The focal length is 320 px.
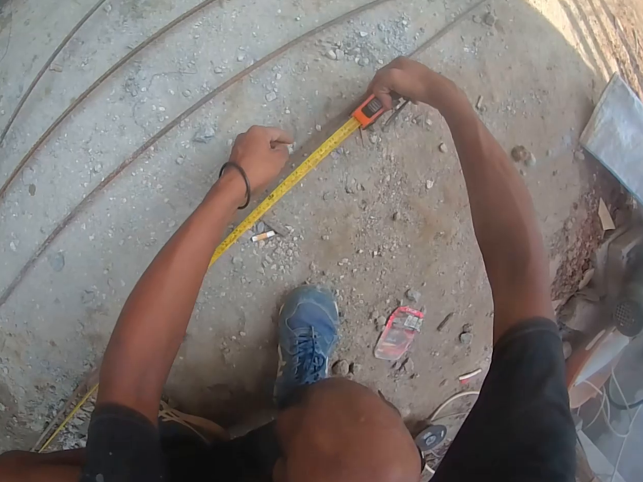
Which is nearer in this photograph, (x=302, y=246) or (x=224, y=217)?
(x=224, y=217)

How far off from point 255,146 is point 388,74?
0.195 meters

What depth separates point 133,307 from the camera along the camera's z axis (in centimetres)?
23.7

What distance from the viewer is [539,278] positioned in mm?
243

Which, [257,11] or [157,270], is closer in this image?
[157,270]

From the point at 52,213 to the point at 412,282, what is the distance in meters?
0.671

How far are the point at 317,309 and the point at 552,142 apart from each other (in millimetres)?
696

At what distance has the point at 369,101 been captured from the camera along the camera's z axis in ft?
1.339

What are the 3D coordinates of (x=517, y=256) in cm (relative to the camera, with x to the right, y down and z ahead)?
(18.8, 1.6, 26.1)

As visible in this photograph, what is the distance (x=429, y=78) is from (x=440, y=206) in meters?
0.288

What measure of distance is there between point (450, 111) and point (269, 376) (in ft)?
1.767

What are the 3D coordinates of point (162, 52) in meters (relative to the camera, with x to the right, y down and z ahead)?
(-0.243, -0.295, 0.381)

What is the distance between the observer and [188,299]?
28.4cm

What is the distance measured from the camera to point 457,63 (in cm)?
51.2

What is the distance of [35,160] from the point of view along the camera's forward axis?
0.347 m

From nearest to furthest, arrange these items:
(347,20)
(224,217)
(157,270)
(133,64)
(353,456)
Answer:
1. (353,456)
2. (157,270)
3. (224,217)
4. (133,64)
5. (347,20)

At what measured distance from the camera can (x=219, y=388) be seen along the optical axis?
0.543m

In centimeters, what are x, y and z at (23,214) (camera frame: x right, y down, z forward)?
(-50.8, -4.2, 35.7)

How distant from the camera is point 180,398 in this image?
537mm

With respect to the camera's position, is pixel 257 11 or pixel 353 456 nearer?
pixel 353 456

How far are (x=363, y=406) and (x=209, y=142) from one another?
16.70 inches

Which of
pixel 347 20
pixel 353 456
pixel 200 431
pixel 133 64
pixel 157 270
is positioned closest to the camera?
pixel 353 456

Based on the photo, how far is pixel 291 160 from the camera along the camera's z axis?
48.3 cm
